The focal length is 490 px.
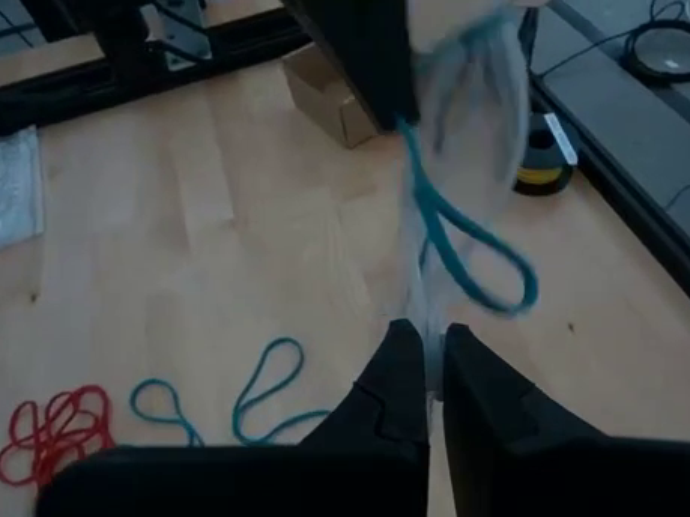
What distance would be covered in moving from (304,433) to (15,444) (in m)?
0.202

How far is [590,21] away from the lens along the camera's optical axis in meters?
1.712

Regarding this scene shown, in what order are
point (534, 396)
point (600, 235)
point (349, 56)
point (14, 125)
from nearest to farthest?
point (534, 396)
point (349, 56)
point (600, 235)
point (14, 125)

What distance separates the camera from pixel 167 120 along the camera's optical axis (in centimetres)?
54.1

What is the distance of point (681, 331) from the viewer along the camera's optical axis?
320mm

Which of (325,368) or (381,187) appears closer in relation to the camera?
(325,368)

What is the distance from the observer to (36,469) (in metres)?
0.334

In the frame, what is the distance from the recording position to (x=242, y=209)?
449 millimetres

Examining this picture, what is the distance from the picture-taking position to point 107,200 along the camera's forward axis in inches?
18.95

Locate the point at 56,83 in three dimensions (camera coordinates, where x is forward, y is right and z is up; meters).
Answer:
(0.579, -0.329, 0.200)

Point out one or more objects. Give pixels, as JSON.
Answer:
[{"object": "teal bands", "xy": [471, 254]}]

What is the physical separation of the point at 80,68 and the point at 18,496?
470 mm

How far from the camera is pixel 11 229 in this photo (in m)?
0.473

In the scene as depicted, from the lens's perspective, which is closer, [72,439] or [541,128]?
[72,439]

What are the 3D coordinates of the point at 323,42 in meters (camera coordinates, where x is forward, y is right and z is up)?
(0.119, -0.005, 0.052)

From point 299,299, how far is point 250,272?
52mm

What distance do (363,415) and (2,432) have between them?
393mm

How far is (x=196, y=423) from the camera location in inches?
13.29
